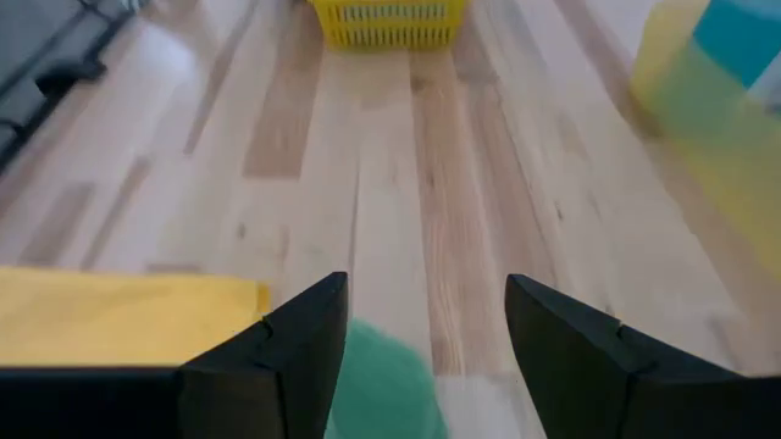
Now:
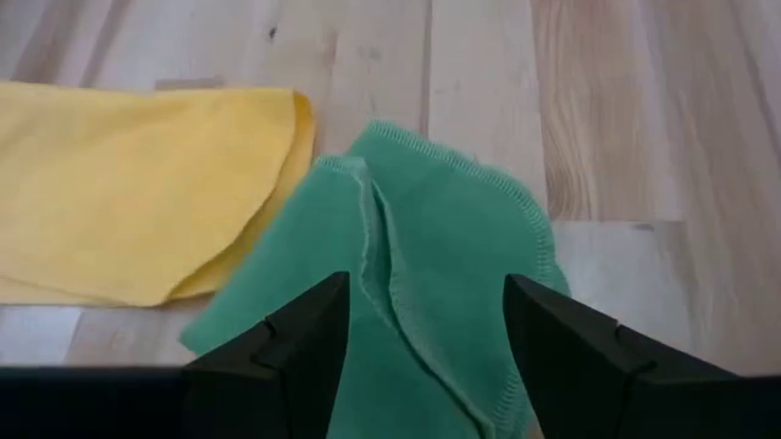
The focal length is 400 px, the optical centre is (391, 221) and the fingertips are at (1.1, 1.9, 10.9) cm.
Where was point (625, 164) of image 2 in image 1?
[481, 334]
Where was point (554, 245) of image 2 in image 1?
[436, 395]
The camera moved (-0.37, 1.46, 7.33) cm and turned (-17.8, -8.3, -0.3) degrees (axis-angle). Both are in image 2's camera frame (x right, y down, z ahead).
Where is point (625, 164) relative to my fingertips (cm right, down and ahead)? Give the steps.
In image 1: (481, 334)
Lens distortion: small
Without the rotation = (481, 334) rotated by (17.8, 8.3, 0.3) degrees = (540, 209)
Disparity in x = 540 - 625 = -85 px
Pixels from centre = 540 - 391 = 149 px
Depth = (focal length · move right - pixels from centre · move ahead) / disparity = (400 · (-0.37) - 149 · 7.33) / (-85) = (-148 - 1092.17) / (-85) = -1240.17 / (-85) = 14.6 cm
Right of the camera = (x - centre x) · depth / focal length = (625 - 391) · 14.6 / 400 = 8.5 cm
Down from the camera = (y - centre y) · depth / focal length = (164 - 221) · 14.6 / 400 = -2.1 cm
From the fingertips = (right, down, depth) - fingertips = (8.5, -2.1, 14.6) - (1.1, 1.9, 10.9) = (7.4, -4.0, 3.7) cm
Would the fingertips close on that exact spot? no
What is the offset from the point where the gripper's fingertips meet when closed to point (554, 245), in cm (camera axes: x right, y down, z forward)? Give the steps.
In image 1: (436, 395)
Lens distortion: small
Without the rotation = (436, 395) rotated by (17.8, 8.3, 0.3) degrees = (490, 264)
Disparity in x = 490 - 554 = -64 px
Pixels from centre = 490 - 391 = 99 px
Depth = (focal length · move right - pixels from centre · move ahead) / disparity = (400 · (-0.37) - 99 · 7.33) / (-64) = (-148 - 725.67) / (-64) = -873.67 / (-64) = 13.7 cm
Right of the camera = (x - centre x) · depth / focal length = (554 - 391) · 13.7 / 400 = 5.6 cm
Down from the camera = (y - centre y) · depth / focal length = (245 - 221) · 13.7 / 400 = 0.8 cm
From the fingertips = (right, down, depth) - fingertips = (5.6, 0.8, 13.7) - (1.1, 1.9, 10.9) = (4.5, -1.1, 2.8) cm
Would the fingertips close on that exact spot? no
